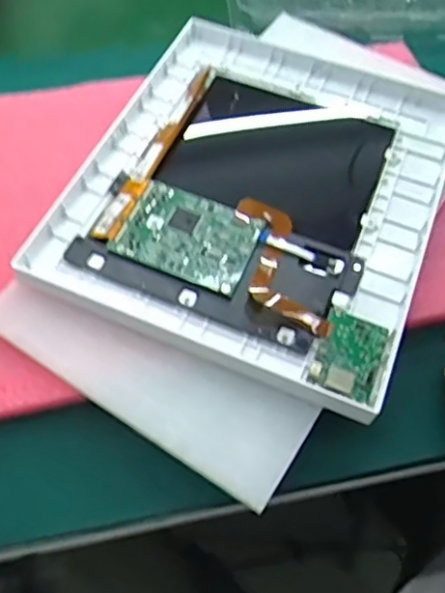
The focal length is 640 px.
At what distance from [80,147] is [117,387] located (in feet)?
0.708

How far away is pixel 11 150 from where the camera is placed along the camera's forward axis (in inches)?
20.31

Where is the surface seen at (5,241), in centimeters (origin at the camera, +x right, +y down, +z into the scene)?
(-16.1, -4.0, 46.5)

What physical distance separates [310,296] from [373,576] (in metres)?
0.612

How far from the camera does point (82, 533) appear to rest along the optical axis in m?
0.384

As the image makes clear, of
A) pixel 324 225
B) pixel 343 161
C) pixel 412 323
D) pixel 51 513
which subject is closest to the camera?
pixel 51 513

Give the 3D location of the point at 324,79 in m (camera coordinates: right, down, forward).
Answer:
(0.089, -0.188, 0.550)

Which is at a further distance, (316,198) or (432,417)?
(316,198)

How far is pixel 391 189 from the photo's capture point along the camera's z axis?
49.5cm

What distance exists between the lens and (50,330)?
1.375ft

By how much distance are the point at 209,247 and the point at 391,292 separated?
0.422 ft

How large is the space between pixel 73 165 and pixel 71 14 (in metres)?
0.276

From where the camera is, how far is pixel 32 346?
41.4cm

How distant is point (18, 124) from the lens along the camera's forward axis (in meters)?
0.531

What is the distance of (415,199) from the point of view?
1.613ft

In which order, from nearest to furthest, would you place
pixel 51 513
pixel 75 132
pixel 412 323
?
pixel 51 513 < pixel 412 323 < pixel 75 132

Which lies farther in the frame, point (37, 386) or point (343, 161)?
point (343, 161)

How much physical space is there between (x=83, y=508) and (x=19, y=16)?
54.4cm

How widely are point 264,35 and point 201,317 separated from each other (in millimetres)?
348

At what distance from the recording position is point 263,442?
0.386 metres

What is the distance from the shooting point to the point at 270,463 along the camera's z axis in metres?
0.378

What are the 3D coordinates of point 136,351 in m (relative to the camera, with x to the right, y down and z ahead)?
(-0.056, 0.035, 0.414)

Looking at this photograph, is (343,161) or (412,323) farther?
(343,161)
